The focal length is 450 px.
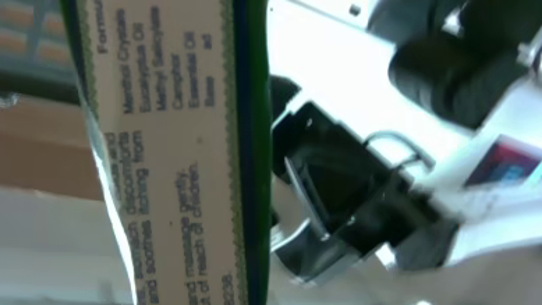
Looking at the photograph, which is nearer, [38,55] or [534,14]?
[38,55]

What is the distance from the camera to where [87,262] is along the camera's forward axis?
2.57 metres

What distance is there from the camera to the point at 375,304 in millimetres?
3181

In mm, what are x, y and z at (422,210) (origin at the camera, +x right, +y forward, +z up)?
(140, 450, -55)

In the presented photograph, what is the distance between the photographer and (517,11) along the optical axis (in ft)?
1.21

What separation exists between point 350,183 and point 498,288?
353.6cm

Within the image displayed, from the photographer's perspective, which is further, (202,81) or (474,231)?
(474,231)

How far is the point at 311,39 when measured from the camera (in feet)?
8.69

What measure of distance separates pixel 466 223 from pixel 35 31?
1.404ft

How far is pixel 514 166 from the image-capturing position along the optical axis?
492mm

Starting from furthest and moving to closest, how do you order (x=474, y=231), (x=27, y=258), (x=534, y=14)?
(x=27, y=258) → (x=474, y=231) → (x=534, y=14)

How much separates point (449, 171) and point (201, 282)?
17.84 inches

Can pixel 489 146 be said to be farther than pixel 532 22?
Yes

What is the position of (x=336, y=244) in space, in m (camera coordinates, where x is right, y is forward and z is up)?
(0.060, 0.444, -0.087)

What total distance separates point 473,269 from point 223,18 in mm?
3812

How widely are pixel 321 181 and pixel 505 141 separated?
0.23 m

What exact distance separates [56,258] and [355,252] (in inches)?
97.67

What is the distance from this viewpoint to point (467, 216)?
471 millimetres

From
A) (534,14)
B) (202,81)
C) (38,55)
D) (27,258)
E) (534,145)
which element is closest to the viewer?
(202,81)

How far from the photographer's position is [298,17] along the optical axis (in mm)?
2561

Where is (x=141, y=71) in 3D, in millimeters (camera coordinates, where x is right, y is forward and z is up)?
(-15, 51, 10)

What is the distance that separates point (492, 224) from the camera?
48.3 centimetres

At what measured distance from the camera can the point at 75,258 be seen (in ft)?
8.36
